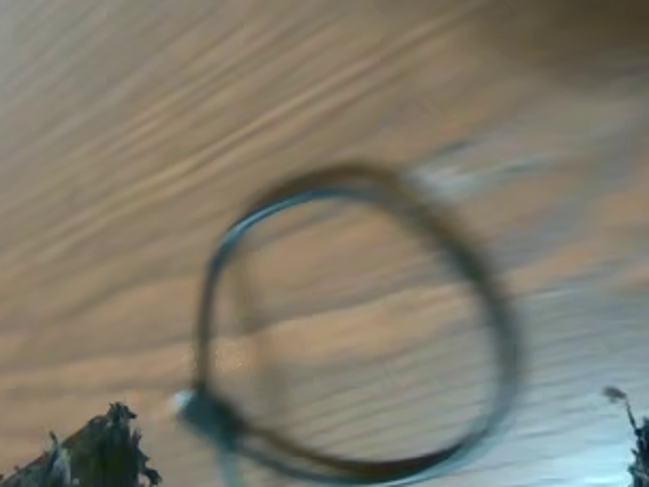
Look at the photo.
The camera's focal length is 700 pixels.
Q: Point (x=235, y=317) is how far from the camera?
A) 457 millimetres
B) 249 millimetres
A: B)
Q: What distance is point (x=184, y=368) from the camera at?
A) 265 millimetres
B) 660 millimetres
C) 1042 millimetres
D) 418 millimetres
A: A)
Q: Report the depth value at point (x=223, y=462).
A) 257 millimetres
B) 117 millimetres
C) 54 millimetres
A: A)
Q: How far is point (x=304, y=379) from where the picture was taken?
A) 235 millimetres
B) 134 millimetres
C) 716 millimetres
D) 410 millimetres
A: A)
